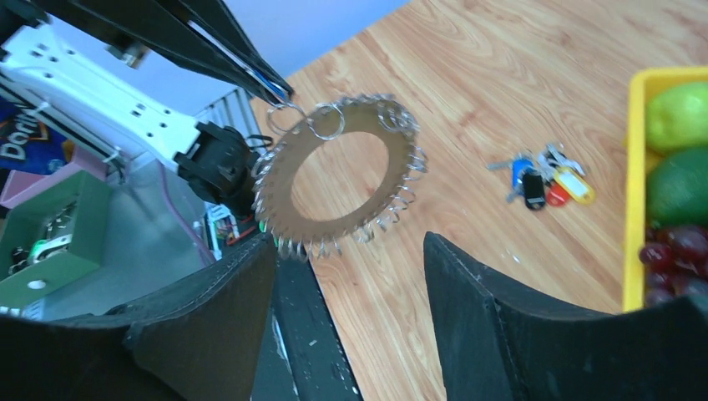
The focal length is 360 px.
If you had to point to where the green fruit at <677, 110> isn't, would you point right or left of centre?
left

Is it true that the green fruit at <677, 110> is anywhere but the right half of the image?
no

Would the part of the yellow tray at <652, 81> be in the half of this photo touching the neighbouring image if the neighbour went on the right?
yes

